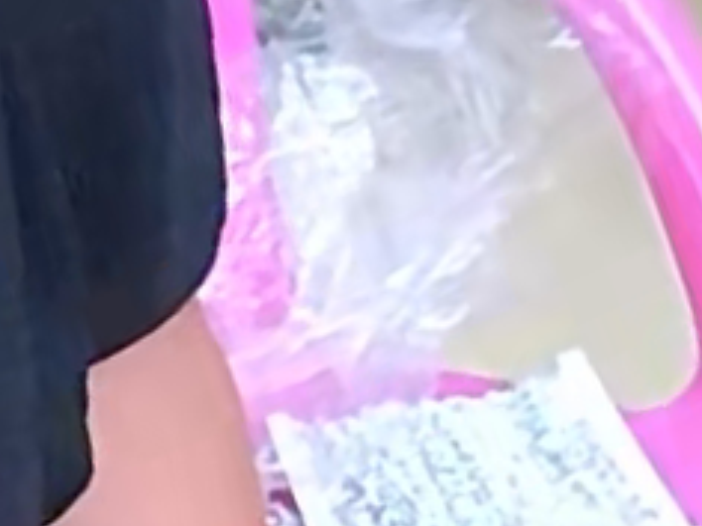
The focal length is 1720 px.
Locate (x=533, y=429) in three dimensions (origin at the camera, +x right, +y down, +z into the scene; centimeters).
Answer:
(7.7, 7.0, 73.1)

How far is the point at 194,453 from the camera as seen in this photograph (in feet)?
0.976

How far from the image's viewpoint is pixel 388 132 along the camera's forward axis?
2.560 ft

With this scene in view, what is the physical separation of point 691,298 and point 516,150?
0.112 m

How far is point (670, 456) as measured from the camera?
2.539 feet

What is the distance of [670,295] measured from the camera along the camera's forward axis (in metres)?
0.767

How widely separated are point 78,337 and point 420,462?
0.472 m

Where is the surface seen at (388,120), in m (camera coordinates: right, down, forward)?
(0.016, -0.064, 0.781)

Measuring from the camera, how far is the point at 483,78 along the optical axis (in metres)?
0.743

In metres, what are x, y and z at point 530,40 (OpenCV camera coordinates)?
(0.074, -0.093, 0.727)

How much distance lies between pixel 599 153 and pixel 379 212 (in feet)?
0.328

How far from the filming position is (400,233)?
30.24 inches

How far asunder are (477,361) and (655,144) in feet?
0.407

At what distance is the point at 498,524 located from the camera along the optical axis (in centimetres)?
69.0

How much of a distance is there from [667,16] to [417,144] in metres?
0.122

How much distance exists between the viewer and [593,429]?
72.8cm

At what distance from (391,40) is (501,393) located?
0.168 m

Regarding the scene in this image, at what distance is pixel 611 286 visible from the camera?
0.772 meters
